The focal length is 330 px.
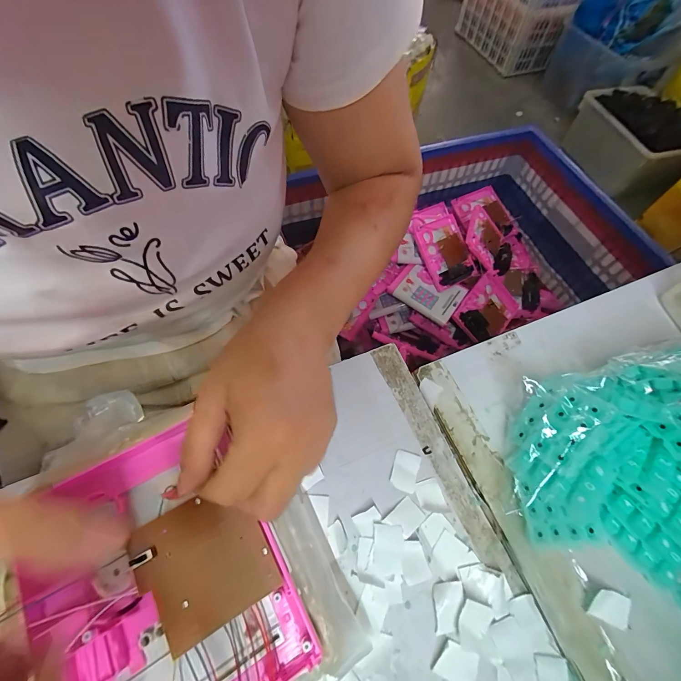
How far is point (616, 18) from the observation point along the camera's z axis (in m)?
1.452

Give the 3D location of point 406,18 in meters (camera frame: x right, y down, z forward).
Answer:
(0.043, -0.211, 0.217)

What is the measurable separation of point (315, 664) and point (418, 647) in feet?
0.253

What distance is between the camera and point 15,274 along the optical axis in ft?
0.538

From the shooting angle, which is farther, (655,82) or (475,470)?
(655,82)

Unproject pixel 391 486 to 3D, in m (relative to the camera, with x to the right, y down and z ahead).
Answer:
(0.040, 0.116, 0.262)

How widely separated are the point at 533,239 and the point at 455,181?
0.291 m

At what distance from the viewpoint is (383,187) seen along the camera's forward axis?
0.936ft

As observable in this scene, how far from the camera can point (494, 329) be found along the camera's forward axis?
30.75 inches

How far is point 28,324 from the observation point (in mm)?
181

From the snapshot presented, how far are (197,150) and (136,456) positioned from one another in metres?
0.207

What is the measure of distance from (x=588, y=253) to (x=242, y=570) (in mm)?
1027

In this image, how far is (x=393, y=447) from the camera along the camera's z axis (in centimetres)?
27.6

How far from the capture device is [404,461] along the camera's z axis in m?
0.270

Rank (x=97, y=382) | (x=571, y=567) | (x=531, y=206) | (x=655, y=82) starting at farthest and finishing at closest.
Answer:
1. (x=655, y=82)
2. (x=531, y=206)
3. (x=97, y=382)
4. (x=571, y=567)

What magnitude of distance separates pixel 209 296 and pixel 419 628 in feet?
0.901

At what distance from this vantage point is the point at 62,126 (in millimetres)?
142

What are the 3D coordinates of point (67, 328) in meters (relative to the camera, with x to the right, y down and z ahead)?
(-0.161, -0.007, 0.195)

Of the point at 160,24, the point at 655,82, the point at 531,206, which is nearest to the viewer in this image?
the point at 160,24

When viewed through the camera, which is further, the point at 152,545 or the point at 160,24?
the point at 152,545

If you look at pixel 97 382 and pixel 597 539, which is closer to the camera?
pixel 597 539

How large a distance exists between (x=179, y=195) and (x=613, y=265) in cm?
97.3

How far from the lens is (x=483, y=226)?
83.4 centimetres
